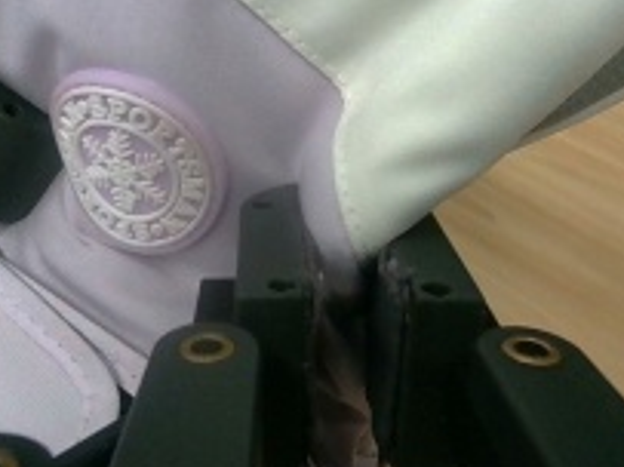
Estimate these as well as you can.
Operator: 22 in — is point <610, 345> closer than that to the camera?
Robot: yes
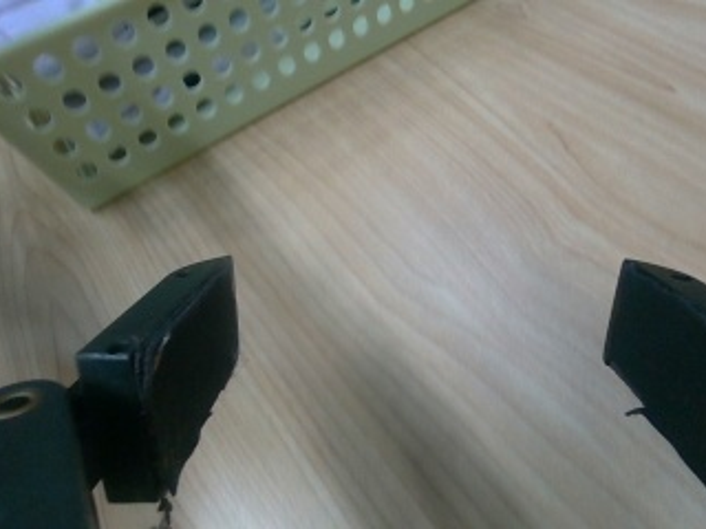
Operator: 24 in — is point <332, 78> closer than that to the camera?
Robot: yes
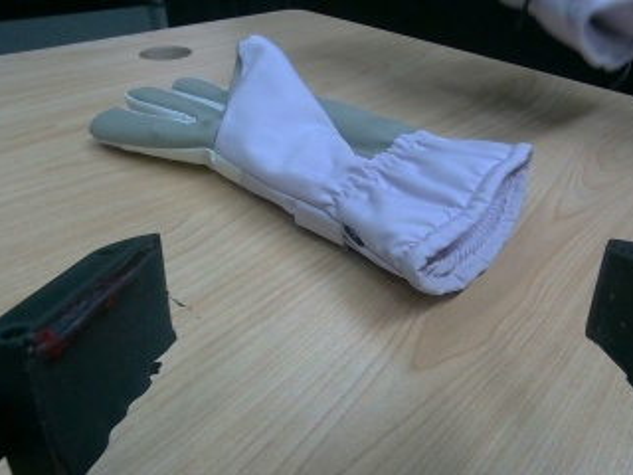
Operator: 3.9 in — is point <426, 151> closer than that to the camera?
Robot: no
